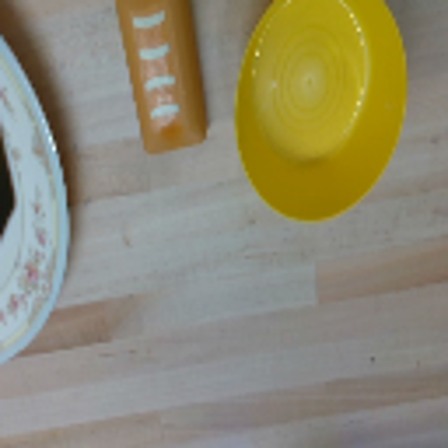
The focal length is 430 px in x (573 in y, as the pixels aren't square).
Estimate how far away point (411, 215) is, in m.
0.374
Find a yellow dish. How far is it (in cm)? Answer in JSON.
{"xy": [320, 99], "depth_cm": 34.5}
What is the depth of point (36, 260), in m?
0.377
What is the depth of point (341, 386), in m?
0.433
